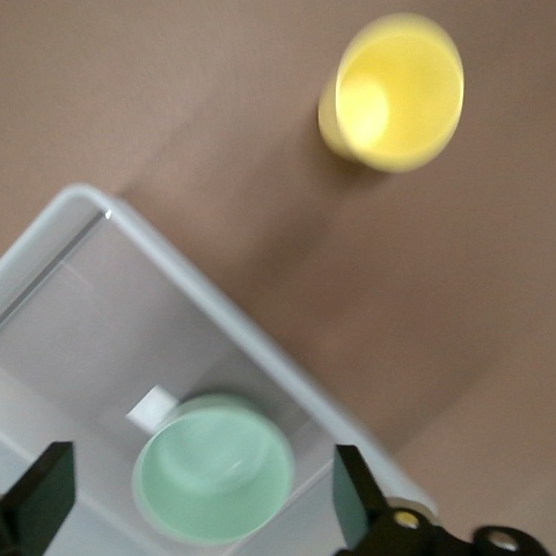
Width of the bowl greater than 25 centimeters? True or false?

false

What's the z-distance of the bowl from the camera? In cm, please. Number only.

39.4

